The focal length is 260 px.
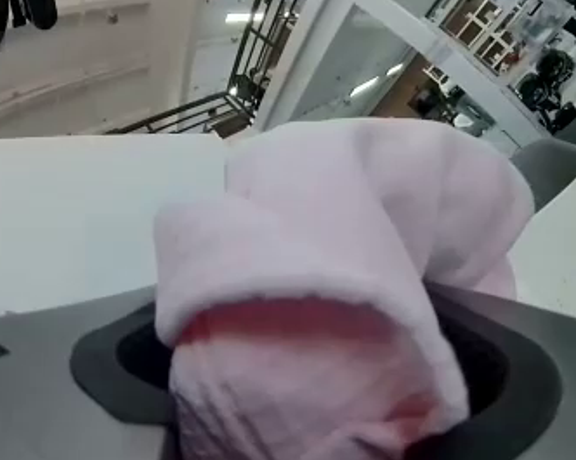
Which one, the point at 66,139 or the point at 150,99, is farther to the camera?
the point at 150,99

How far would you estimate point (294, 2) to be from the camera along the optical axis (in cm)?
240.0

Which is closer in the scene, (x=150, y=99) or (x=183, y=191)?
(x=183, y=191)

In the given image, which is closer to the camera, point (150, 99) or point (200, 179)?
point (200, 179)

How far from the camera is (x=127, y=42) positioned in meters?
3.844

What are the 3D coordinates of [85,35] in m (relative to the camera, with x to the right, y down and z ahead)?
(-3.726, -3.120, 3.160)

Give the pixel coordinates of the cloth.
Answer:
(342, 219)

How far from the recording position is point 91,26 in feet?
10.116

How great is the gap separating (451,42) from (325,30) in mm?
1335

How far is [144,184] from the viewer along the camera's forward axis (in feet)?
3.914

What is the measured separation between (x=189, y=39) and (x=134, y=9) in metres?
1.310

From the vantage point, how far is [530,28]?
1201 mm

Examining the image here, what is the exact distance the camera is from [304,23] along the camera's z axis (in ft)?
7.315

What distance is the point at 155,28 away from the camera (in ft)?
12.822

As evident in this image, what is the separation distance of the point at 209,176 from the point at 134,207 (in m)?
0.449

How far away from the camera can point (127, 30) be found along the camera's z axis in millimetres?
3623

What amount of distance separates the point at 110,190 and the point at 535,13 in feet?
10.289

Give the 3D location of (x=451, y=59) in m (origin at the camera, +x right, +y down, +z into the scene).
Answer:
(1.473, -1.426, 1.724)
